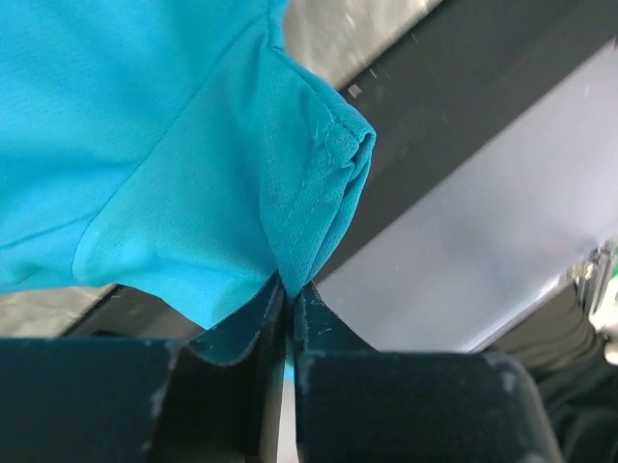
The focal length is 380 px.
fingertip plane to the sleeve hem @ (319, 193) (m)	0.012
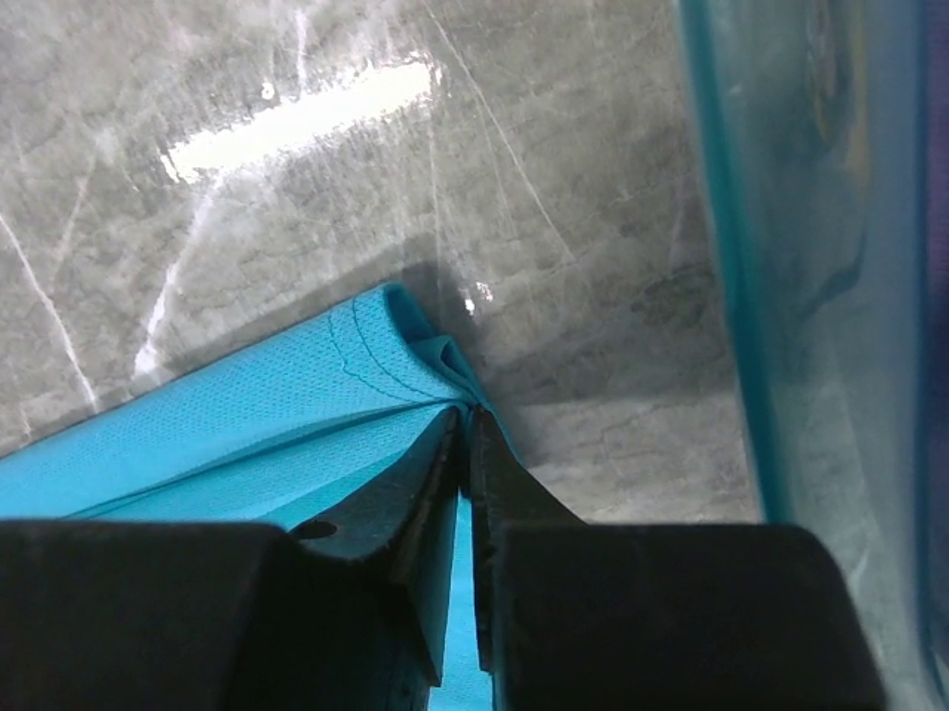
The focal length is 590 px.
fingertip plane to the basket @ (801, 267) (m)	0.016
